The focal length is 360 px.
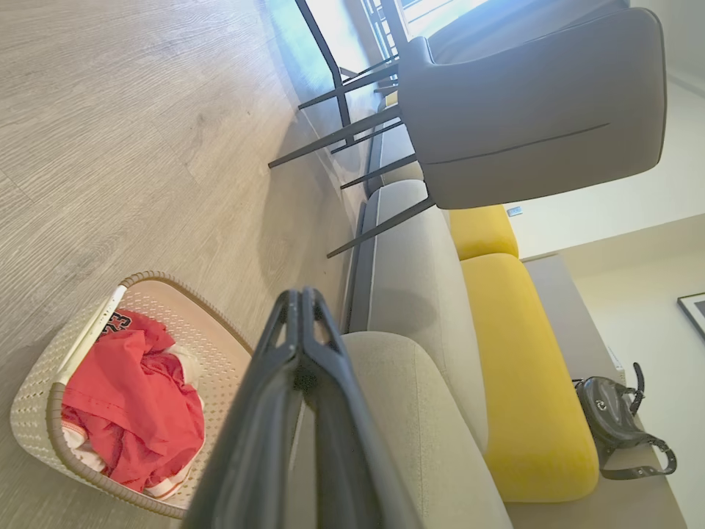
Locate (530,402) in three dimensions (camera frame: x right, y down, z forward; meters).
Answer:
(0.693, 0.540, 1.494)

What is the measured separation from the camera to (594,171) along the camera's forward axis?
91.7cm

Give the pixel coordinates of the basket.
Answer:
(62, 353)

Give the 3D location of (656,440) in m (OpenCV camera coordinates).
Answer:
(1.276, 0.742, 1.616)

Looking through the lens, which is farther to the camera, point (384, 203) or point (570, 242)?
point (570, 242)

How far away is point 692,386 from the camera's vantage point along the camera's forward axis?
185.8cm

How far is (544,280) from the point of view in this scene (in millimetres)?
2380

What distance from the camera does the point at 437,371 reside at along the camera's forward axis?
78.4 centimetres

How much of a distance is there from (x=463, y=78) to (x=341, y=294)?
2.501ft

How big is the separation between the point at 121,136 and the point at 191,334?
15.22 inches

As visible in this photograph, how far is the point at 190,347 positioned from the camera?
53.4 centimetres

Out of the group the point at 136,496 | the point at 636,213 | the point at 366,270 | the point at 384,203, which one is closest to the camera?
the point at 136,496

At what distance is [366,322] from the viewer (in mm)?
1190

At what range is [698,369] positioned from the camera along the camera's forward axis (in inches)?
74.78

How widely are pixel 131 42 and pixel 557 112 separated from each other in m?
0.931

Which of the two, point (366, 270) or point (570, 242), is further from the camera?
point (570, 242)

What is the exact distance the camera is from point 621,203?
2.500 m

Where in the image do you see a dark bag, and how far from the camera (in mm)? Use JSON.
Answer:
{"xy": [620, 422], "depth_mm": 1664}

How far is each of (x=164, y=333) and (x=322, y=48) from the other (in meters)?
1.482
